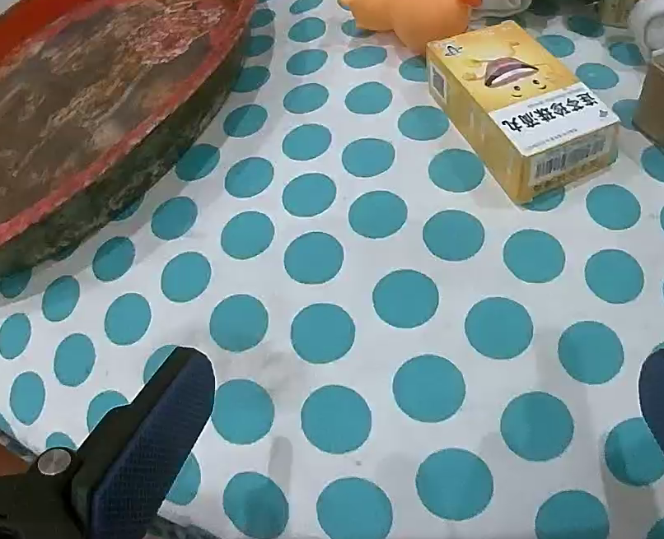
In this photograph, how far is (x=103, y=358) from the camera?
202 millimetres

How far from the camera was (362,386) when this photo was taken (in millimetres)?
177

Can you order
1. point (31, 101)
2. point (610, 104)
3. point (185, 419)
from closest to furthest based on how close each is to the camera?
point (185, 419) < point (610, 104) < point (31, 101)

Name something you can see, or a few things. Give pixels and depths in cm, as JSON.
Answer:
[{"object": "yellow medicine box", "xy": [524, 109], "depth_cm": 18.8}, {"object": "dotted cloth", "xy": [396, 298], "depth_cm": 19.1}]

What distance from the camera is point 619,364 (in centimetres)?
15.9

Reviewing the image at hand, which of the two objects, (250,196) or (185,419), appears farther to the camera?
(250,196)

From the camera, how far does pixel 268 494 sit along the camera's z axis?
16.3cm

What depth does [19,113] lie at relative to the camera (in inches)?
12.55

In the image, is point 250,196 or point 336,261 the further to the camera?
point 250,196

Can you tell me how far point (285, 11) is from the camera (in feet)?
1.028

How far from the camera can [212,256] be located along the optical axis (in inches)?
8.58

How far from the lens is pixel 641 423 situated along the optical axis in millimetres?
146

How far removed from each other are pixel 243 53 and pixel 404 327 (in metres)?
0.195

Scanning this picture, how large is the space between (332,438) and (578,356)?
0.091 meters

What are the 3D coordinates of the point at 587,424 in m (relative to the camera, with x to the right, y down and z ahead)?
(0.084, 0.055, 0.152)

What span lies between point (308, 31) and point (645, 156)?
0.213m

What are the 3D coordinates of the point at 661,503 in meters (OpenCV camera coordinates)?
(0.104, 0.083, 0.130)

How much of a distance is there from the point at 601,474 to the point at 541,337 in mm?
55
